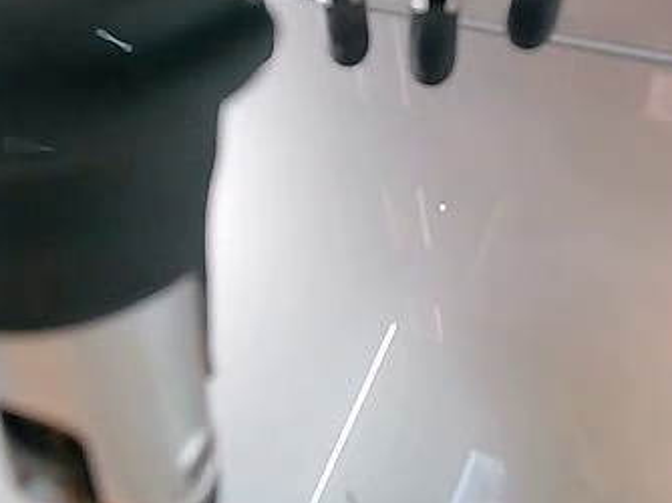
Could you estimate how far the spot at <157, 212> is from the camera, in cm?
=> I'd estimate 7.1 cm.
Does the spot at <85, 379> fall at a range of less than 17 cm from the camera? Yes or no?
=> Yes
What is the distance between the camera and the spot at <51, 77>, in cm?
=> The spot at <51, 77> sits about 6.0 cm away.
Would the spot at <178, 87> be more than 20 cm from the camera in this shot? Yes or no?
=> No
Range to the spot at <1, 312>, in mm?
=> Close to 71 mm.
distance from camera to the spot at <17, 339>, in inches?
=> Roughly 2.9 in from the viewpoint.
